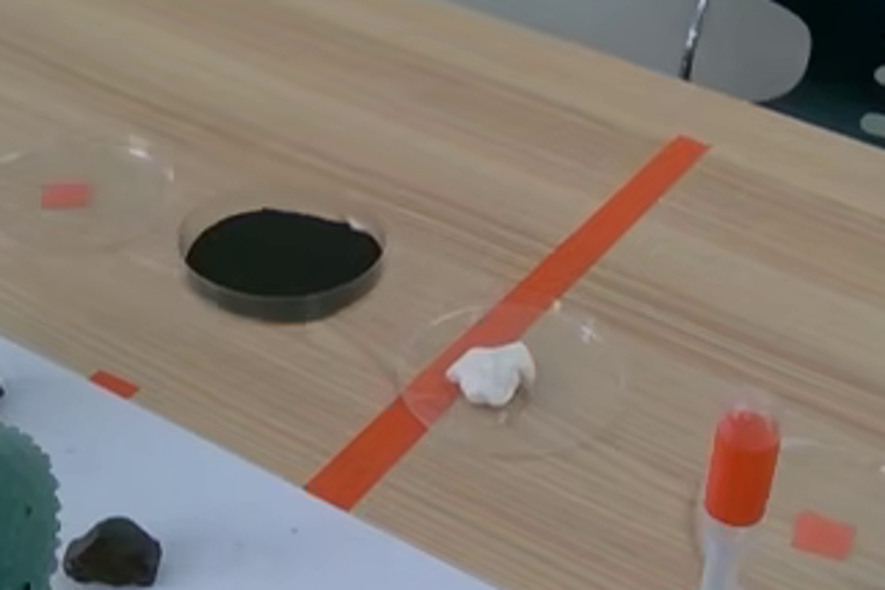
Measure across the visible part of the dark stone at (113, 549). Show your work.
Physical span ≈ 2.2 cm
Edge pixels: (113, 516), (113, 585)
Apparent span = 585 - 516 = 69 px
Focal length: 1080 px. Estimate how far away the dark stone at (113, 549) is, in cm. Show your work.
Depth = focal length × physical span / apparent span = 1080 × 2.2 / 69 = 34.4 cm
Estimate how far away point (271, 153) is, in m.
0.534
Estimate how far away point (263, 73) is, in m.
0.590
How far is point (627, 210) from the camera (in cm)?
53.5
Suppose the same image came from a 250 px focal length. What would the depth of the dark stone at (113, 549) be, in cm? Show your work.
Depth = focal length × physical span / apparent span = 250 × 2.2 / 69 = 8.0 cm
